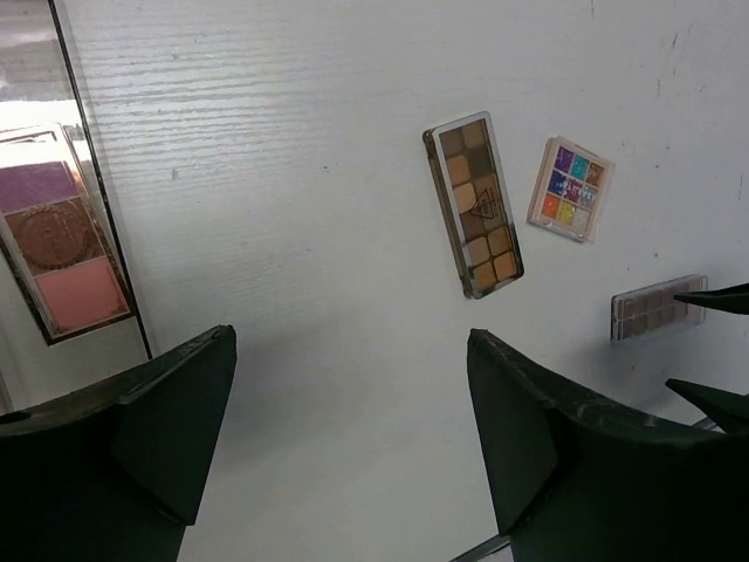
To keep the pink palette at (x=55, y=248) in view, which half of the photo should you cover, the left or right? right
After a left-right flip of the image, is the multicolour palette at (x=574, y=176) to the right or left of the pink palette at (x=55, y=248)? left
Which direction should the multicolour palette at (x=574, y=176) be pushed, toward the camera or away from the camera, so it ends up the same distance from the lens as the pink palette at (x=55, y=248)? toward the camera
